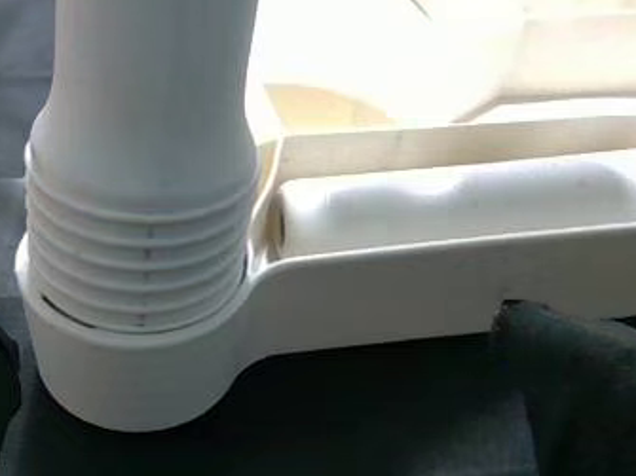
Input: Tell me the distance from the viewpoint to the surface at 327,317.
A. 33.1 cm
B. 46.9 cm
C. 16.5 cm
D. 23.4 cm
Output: C
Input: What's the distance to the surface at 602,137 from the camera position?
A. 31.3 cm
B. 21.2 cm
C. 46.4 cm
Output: B
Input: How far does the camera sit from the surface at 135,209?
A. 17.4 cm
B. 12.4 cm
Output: B
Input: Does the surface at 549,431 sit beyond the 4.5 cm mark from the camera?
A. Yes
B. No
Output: A
